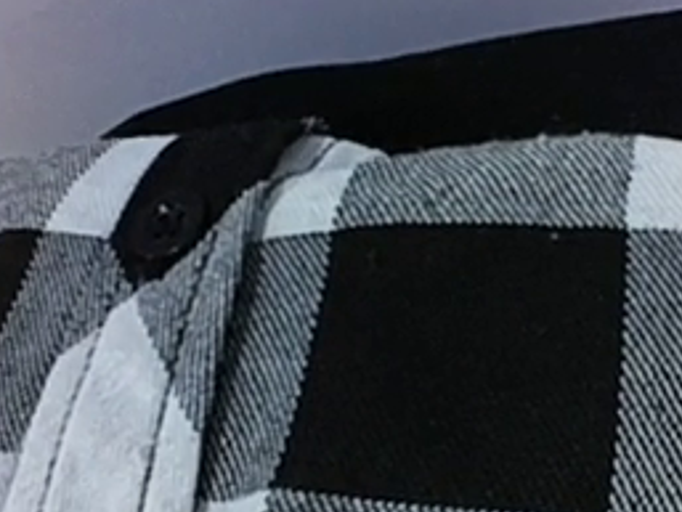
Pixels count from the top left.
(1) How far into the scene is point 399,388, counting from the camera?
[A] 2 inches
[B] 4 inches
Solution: B
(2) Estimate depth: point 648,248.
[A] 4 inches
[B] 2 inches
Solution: A
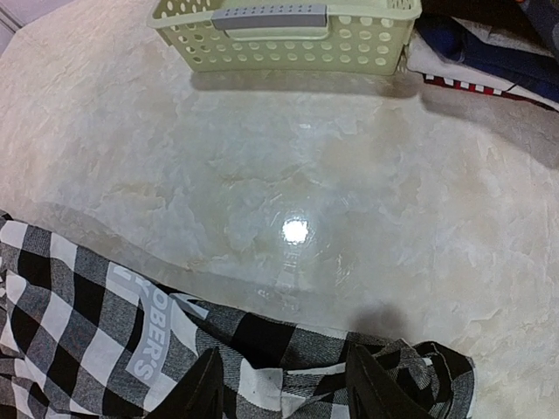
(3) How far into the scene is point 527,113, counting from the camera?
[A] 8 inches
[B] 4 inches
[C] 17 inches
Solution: A
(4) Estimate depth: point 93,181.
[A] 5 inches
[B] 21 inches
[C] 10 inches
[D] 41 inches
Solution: C
